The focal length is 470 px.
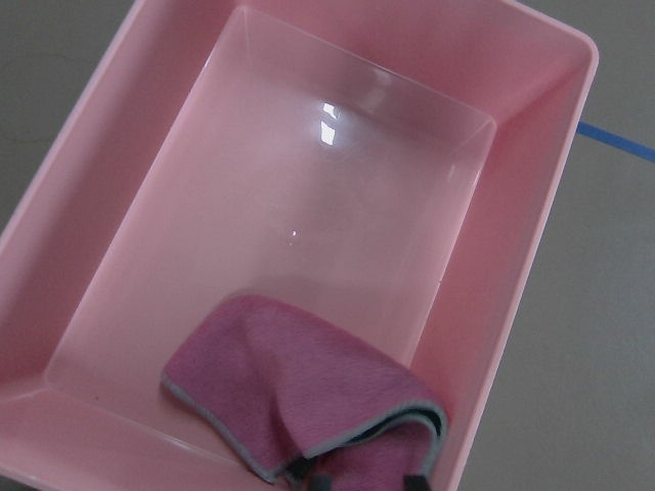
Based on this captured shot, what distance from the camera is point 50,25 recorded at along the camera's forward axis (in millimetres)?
343

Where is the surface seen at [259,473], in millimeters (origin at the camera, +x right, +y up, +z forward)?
(-43, -143, 294)

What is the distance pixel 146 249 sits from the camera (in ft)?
1.063

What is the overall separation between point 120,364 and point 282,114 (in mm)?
208

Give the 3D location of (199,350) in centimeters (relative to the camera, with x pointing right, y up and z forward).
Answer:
(-8.4, -6.9, 30.6)

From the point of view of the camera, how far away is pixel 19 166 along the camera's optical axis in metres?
0.325

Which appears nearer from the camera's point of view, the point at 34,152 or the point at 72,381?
the point at 72,381

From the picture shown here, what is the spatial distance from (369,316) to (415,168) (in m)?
0.117

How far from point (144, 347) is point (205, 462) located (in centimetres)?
8.4

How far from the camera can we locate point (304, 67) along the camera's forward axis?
35.9 cm

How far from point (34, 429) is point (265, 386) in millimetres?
126

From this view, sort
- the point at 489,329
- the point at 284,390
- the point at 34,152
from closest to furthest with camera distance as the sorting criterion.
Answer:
the point at 489,329, the point at 284,390, the point at 34,152

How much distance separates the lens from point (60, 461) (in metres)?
0.235

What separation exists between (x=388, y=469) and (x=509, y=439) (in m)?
0.132

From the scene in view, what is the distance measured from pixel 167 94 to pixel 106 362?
181mm

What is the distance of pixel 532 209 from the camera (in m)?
0.270

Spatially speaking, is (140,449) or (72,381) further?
(72,381)

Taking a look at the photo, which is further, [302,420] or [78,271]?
[78,271]

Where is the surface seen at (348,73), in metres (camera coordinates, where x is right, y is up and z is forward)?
(0.015, 0.131, 0.362)

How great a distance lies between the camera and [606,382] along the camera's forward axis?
35.2cm

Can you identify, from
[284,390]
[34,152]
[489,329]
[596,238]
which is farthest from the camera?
[596,238]

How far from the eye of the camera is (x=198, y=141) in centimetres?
34.0

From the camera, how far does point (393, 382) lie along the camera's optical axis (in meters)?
0.266
